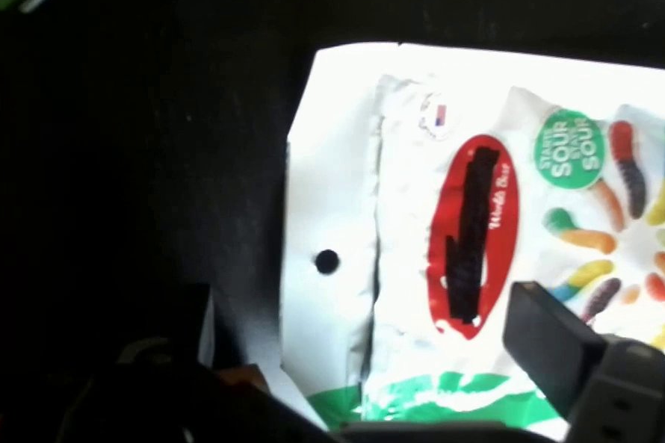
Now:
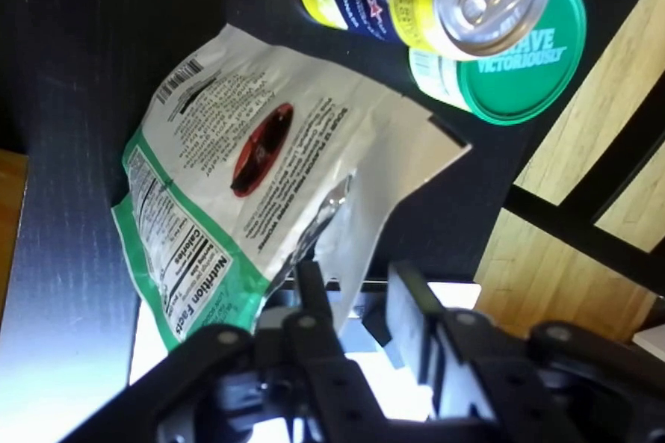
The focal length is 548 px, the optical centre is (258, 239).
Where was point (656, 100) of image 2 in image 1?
out of view
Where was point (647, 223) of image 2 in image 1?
out of view
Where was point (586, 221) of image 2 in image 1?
out of view
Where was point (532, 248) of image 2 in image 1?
out of view
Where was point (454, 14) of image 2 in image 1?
out of view
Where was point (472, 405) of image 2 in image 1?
on the gripper
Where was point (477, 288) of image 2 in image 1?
out of view
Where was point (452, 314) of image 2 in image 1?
on the gripper
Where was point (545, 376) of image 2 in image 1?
on the gripper
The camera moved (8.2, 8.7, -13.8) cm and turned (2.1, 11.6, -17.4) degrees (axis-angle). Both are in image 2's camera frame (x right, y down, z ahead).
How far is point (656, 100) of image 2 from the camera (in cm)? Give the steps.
Same point in image 1: out of view, so can't triangulate
Estimated depth ~ 71.2 cm
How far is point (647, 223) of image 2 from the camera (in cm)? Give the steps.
Same point in image 1: out of view, so can't triangulate
Estimated depth ~ 174.7 cm
